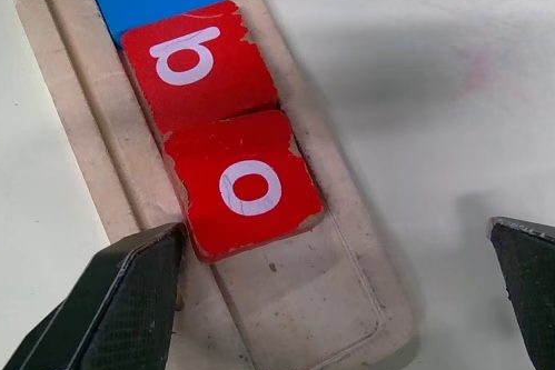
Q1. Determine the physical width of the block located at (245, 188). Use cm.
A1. Probably around 3.2 centimetres.

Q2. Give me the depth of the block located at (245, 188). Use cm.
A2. I'd say 10.5 centimetres.

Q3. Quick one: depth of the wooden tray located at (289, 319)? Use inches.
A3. I'd say 4.5 inches.

